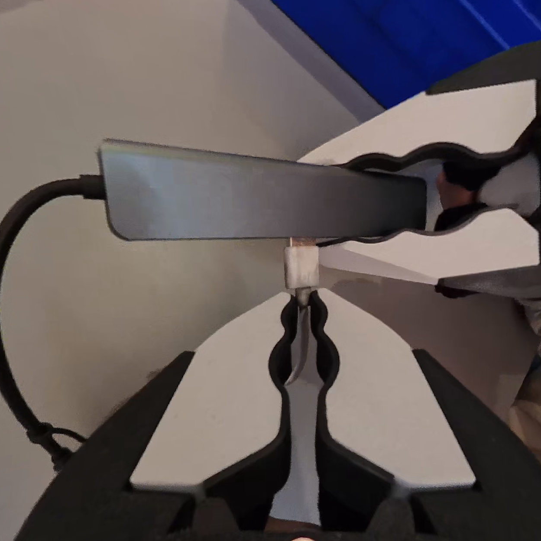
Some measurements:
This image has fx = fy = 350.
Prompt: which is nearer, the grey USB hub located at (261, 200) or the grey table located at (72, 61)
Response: the grey USB hub

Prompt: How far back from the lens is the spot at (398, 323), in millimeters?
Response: about 262 mm

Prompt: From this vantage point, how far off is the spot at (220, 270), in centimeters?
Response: about 24.2 cm

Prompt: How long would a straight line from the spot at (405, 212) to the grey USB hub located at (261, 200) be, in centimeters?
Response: about 7.3 cm

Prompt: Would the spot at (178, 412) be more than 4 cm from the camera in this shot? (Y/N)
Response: Y

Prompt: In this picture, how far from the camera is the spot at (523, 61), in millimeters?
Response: about 135 mm

